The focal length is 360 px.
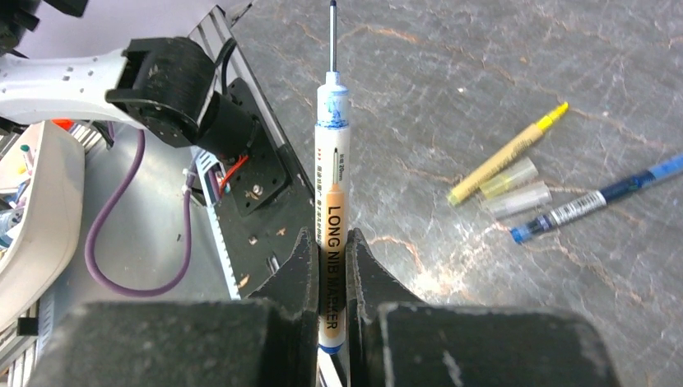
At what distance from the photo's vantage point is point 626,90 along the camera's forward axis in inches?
9.37

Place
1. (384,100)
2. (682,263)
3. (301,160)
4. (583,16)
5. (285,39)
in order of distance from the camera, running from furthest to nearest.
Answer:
(285,39) > (301,160) > (384,100) > (583,16) > (682,263)

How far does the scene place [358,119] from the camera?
35.1 cm

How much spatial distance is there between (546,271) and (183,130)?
0.315 meters

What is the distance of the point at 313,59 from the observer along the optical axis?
41.6 cm

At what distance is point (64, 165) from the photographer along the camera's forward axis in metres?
0.582

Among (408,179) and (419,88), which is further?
(419,88)

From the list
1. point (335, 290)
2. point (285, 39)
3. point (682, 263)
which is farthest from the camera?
point (285, 39)

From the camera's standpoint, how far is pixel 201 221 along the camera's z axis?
0.423m

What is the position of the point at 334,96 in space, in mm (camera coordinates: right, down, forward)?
(-2, -28, 103)

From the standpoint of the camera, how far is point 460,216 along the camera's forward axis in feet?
0.878

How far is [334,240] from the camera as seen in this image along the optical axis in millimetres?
119

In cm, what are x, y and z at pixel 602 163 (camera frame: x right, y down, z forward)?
(17.0, -2.0, 23.1)

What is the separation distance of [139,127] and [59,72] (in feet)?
0.291

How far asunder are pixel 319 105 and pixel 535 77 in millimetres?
237

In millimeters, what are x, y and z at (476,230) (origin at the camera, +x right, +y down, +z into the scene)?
(98, 27, 259)

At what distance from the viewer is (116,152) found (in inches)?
23.55

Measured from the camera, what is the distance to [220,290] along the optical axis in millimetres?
369

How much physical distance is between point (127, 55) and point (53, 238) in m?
0.324

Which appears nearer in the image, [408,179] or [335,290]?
[335,290]

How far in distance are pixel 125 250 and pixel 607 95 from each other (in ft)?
1.826

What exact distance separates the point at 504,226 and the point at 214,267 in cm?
29.3

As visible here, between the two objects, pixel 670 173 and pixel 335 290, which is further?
pixel 670 173
